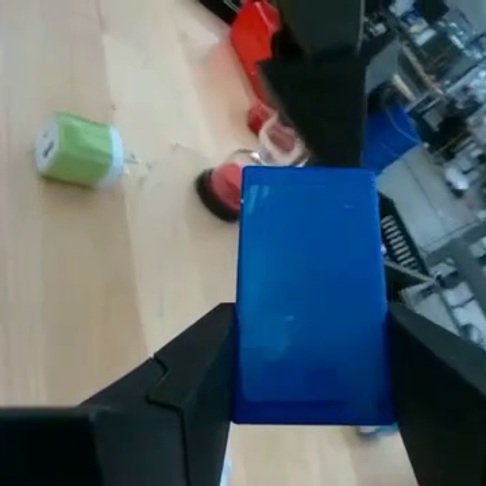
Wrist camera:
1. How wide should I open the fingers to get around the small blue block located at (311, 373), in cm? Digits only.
3.3
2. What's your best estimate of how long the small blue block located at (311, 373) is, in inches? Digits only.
2.4
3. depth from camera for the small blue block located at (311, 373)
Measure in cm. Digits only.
9.3
